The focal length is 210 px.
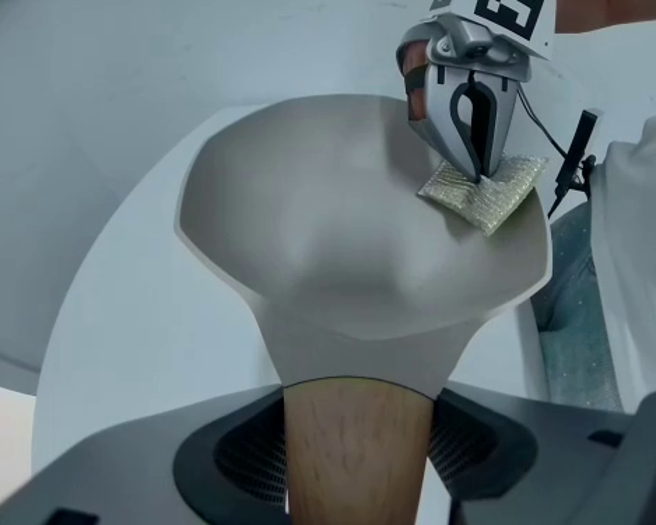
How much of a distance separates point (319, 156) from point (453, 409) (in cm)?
29.1

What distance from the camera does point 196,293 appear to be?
21.1 centimetres

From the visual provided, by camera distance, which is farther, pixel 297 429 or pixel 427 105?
pixel 427 105

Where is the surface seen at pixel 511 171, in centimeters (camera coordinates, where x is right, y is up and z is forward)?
(16.6, 8.9, 14.7)

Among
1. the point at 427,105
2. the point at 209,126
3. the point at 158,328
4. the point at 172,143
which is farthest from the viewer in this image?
the point at 172,143

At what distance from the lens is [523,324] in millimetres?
167

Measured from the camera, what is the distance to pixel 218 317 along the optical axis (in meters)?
0.196

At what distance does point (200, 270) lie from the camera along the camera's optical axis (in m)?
0.226

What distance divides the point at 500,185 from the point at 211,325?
1.003 feet

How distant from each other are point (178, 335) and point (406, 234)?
0.868ft

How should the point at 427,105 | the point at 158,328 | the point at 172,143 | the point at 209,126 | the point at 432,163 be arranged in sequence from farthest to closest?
the point at 172,143 > the point at 209,126 > the point at 432,163 > the point at 158,328 > the point at 427,105

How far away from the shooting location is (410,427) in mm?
70

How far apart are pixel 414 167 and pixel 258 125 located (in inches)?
7.73

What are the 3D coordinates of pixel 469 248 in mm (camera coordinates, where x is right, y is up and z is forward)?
(142, 16, 186)

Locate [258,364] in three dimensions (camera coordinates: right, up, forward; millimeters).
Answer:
(-63, -89, 171)

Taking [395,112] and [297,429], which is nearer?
[297,429]

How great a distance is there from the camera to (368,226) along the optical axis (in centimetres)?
23.4

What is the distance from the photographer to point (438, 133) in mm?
153

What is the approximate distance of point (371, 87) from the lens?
0.417 metres

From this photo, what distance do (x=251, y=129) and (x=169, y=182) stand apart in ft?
0.715

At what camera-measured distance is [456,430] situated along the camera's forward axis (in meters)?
0.061

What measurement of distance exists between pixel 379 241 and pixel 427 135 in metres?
0.115

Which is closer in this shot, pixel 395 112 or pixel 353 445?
pixel 353 445
